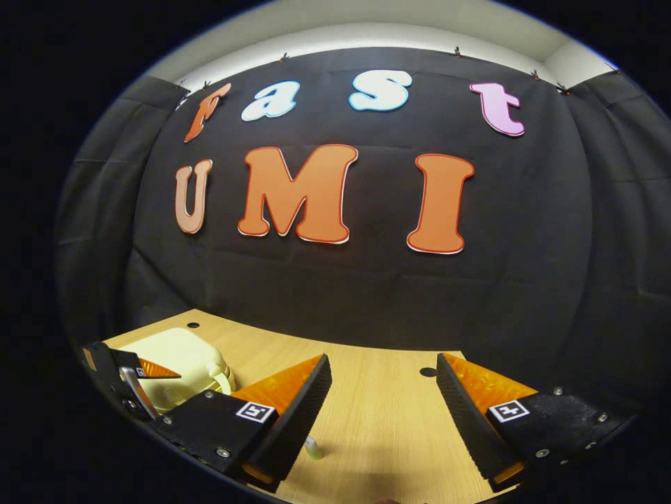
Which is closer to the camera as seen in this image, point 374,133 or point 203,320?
point 374,133

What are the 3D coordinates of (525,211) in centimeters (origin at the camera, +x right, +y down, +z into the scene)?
(52.1, -13.8, 45.6)

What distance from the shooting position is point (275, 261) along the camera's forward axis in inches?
25.86

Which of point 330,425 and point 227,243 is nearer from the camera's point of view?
point 330,425

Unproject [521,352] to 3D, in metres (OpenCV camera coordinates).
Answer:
(0.608, 0.396, 0.495)

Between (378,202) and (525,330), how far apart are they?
65.4 cm

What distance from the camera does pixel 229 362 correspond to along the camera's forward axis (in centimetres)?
51.7

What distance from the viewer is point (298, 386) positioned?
0.103 meters

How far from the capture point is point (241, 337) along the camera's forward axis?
26.46 inches

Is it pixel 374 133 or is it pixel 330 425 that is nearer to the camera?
pixel 330 425

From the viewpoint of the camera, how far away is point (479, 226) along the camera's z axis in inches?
19.74

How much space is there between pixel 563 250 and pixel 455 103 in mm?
625

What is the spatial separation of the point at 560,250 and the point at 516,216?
0.695 feet

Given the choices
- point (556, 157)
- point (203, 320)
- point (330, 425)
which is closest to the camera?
point (330, 425)

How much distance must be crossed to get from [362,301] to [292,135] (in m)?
0.602

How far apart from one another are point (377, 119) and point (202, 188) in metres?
0.642

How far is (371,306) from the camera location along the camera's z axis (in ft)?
2.010

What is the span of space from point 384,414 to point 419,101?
92.1cm

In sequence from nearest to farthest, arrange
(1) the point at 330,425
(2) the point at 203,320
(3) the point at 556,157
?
1. (1) the point at 330,425
2. (3) the point at 556,157
3. (2) the point at 203,320

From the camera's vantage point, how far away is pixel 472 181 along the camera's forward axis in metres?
0.490

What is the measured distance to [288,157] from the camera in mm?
607

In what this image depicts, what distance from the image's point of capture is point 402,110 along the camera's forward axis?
51.2 centimetres

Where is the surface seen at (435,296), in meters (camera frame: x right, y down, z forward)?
(0.269, 0.139, 0.562)
